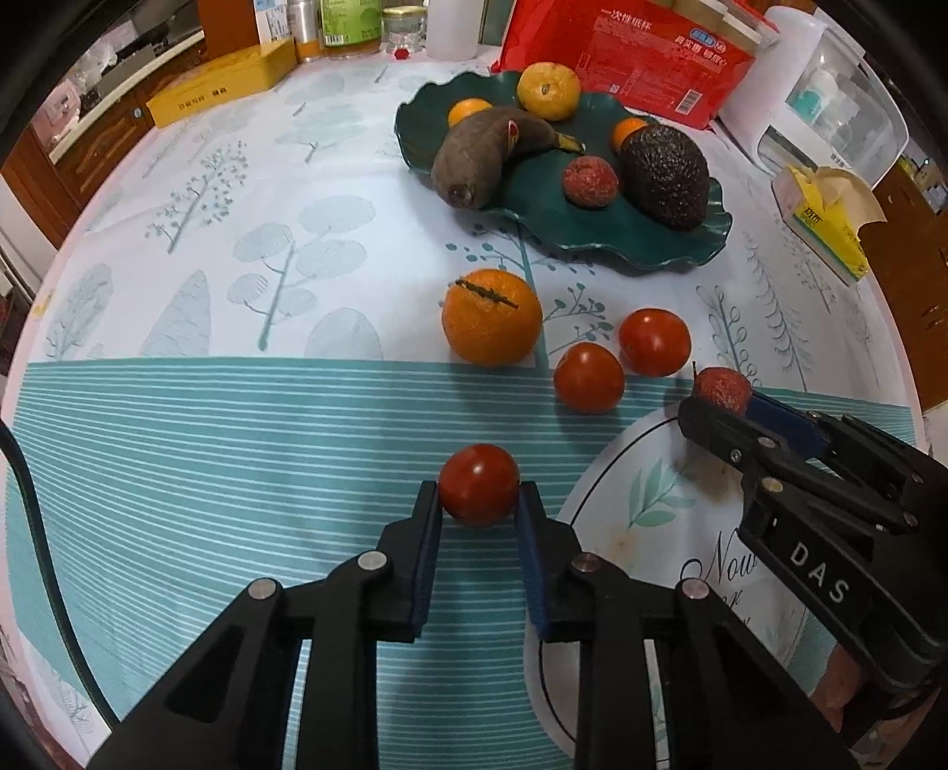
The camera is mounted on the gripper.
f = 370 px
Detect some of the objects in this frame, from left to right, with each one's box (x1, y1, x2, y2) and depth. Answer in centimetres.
1. dark green plate: [395, 71, 732, 270], 18.6 cm
2. orange fruit: [441, 269, 543, 367], 12.6 cm
3. orange fruit: [447, 98, 492, 127], 18.0 cm
4. orange fruit: [611, 117, 648, 153], 18.9 cm
5. dark avocado: [619, 124, 710, 232], 15.8 cm

